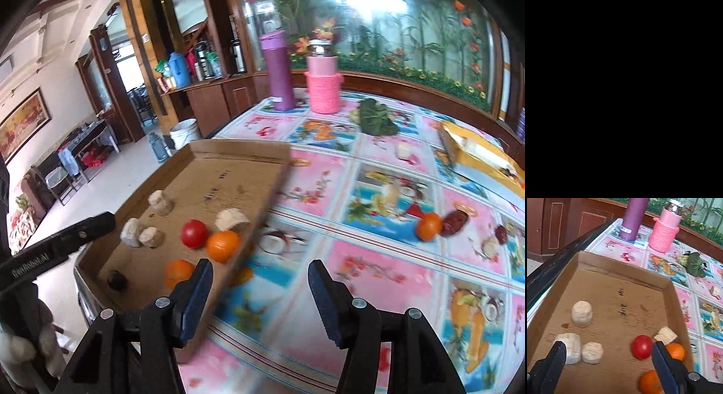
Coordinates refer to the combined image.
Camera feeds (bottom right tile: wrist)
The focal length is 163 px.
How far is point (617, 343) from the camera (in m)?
0.224
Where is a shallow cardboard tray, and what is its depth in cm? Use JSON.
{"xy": [623, 271], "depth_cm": 33.2}
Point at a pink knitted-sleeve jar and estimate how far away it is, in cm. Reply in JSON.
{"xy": [666, 231], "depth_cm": 47.2}
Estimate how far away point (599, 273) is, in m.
0.336
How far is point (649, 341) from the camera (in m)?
0.206
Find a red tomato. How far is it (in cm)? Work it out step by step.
Location: (642, 347)
Edges: (638, 359), (644, 334)
Size in the image = √((644 - 638)² + (359 - 334)²) = 26 px
Real size ≈ 3.4 cm
Distance from the camera = focal length · real size / size in the image = 163 · 3.4 / 26 = 21.3 cm
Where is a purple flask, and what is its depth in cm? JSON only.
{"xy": [636, 210], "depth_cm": 46.0}
